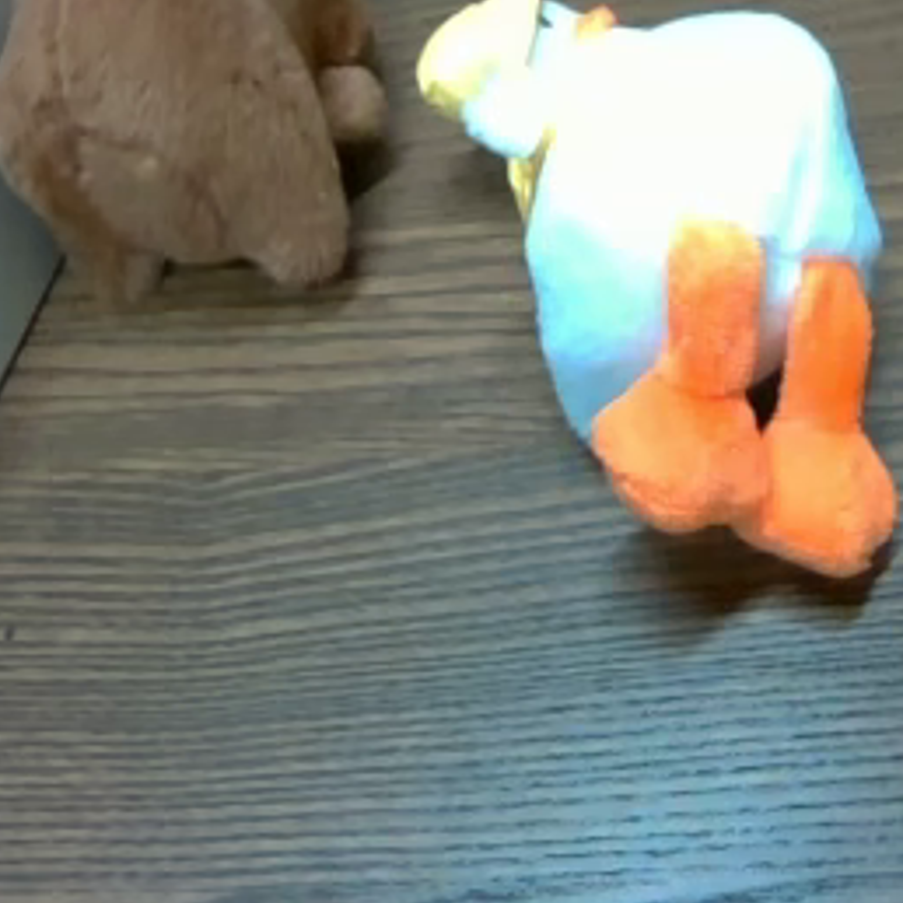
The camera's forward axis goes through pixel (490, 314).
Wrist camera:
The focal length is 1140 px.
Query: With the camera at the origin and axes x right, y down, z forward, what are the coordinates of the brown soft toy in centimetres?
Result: (-6.9, -5.1, 25.9)
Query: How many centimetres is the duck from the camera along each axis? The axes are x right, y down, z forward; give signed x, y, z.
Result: (3.3, -3.5, 21.5)
